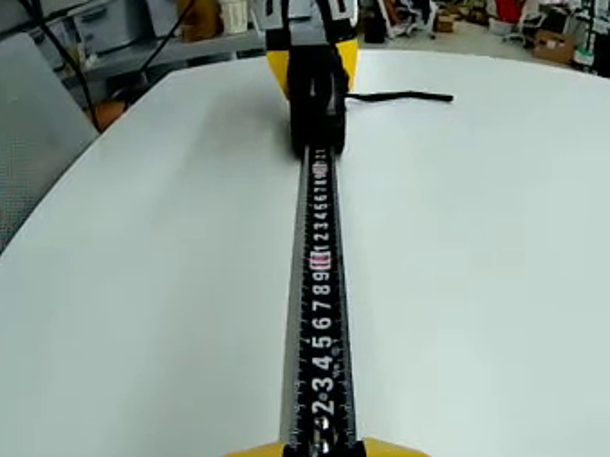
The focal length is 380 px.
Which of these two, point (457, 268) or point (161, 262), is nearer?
point (457, 268)

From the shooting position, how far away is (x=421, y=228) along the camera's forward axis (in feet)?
0.754

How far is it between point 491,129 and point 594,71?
4.668 meters

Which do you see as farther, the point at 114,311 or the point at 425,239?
the point at 425,239

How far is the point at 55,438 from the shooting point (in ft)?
0.443

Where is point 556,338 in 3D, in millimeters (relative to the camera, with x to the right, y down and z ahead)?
(127, 54, 157)

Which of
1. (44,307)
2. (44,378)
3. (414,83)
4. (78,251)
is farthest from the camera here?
(414,83)

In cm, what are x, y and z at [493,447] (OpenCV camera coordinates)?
(7.6, 8.7, 12.2)

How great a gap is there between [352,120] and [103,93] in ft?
6.881

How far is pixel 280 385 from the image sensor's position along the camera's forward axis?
0.513 ft

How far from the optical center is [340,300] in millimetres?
173

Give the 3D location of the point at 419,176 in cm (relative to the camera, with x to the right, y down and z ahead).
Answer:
(8.6, -4.1, 27.7)

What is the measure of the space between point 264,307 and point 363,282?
0.054m

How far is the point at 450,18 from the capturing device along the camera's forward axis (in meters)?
4.042

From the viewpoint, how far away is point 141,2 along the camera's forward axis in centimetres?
122.6

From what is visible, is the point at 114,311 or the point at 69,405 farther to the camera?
the point at 114,311

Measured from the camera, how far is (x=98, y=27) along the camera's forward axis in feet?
3.957

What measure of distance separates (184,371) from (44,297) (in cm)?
12.9

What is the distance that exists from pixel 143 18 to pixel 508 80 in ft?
4.570

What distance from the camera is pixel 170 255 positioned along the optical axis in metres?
0.231

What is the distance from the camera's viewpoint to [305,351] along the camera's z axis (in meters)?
0.152

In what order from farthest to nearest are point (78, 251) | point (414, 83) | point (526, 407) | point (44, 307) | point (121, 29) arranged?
1. point (121, 29)
2. point (414, 83)
3. point (78, 251)
4. point (44, 307)
5. point (526, 407)

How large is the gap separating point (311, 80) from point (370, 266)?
15.3cm
